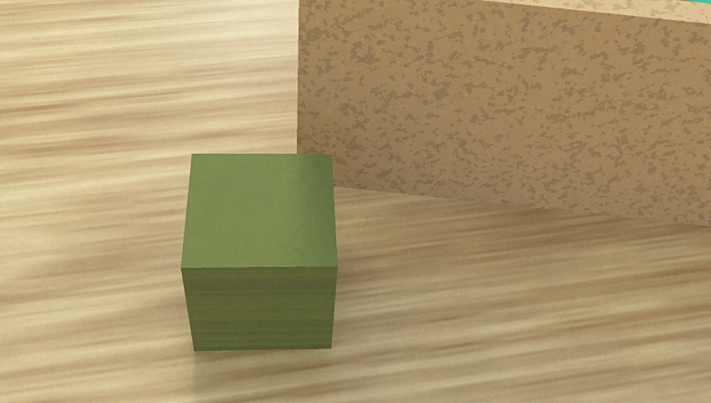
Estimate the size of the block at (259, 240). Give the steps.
Physical size ≈ 5.2 cm
Opposite edges: (259, 154), (259, 349)
Apparent size = 349 - 154 = 195 px
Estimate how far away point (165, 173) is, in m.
0.27
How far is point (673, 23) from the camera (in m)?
0.21
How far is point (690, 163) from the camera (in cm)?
24.5
